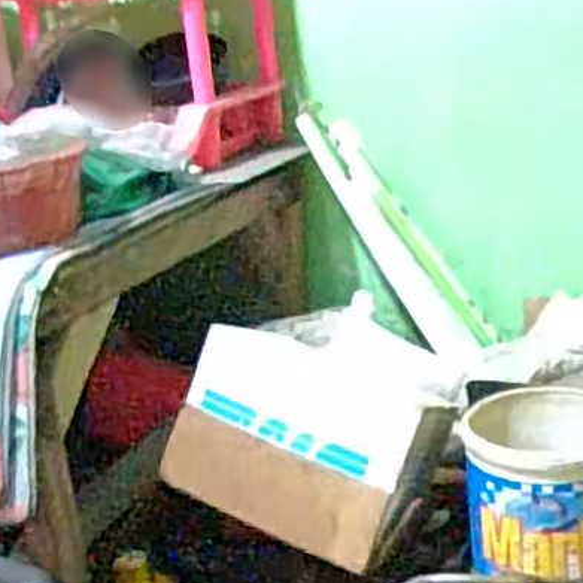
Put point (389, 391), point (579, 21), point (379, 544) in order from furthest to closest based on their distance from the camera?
point (579, 21) → point (389, 391) → point (379, 544)

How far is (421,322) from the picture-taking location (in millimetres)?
1391

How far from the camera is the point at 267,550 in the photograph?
1141mm

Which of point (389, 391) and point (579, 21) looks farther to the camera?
point (579, 21)

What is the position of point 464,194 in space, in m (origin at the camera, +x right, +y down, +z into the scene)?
(0.267, -0.149, 1.453)

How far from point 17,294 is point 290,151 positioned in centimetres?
59.8

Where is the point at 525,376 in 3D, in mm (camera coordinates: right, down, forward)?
(318, 116, 1272)

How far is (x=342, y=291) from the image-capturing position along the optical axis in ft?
4.982

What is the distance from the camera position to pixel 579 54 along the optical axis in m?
1.366

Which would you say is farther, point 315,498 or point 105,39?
point 105,39

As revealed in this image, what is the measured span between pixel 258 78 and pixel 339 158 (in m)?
0.190

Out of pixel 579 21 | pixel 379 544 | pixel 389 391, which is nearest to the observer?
pixel 379 544

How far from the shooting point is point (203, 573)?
1111 mm

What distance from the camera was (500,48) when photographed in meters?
1.405

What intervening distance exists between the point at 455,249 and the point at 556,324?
0.635 ft

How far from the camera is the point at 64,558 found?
994mm

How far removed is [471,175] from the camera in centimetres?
144.5

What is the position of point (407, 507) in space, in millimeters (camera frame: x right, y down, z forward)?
(126, 234, 1013)

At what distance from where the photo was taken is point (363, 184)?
1.377 metres

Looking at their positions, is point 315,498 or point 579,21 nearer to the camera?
point 315,498

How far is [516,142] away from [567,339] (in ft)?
1.005

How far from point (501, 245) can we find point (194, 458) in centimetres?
64.2

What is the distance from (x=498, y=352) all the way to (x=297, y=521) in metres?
0.441
